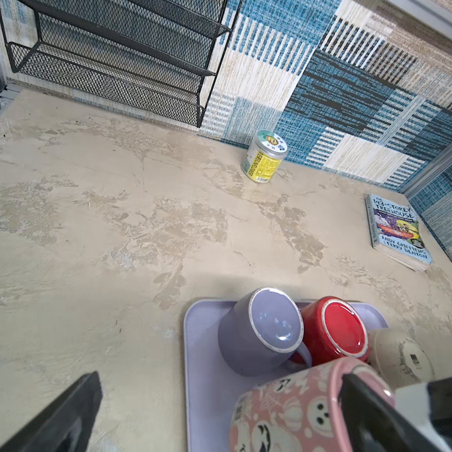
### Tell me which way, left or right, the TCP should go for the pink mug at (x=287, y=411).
right

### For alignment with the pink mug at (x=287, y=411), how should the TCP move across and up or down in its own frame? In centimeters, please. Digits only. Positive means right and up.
[5.0, -11.0]

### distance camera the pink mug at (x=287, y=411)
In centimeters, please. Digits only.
18.2

